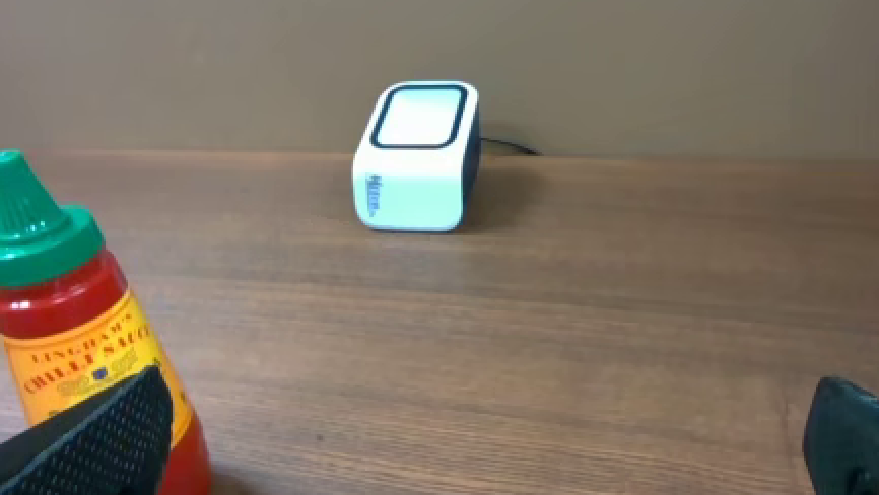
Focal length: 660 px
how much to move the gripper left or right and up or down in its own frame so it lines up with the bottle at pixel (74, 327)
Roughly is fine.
15 centimeters to the left, then 8 centimeters down
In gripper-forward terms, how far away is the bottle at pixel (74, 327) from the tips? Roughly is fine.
12 centimeters
